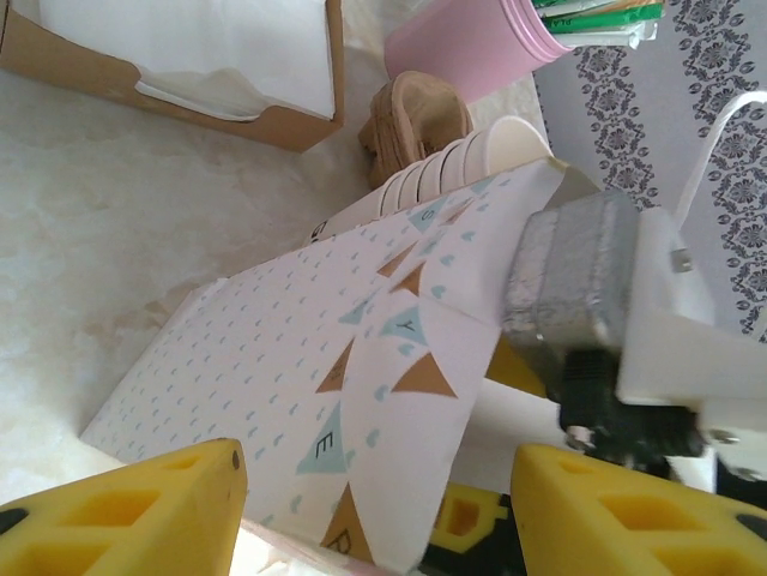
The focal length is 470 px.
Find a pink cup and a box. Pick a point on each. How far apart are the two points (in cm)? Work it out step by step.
Pink cup: pixel (477, 45), depth ≈ 41.8 cm
Box: pixel (32, 53), depth ≈ 25.2 cm
Gap in the image plane ≈ 29.1 cm
Depth gap = 41.8 - 25.2 = 16.6 cm
Straight-line distance = √(gap in the image plane² + depth gap²) = √(29.1² + 16.6²) = 33.5 cm
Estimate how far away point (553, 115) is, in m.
0.761
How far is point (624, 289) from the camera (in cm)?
9.3
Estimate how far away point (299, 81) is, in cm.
34.2
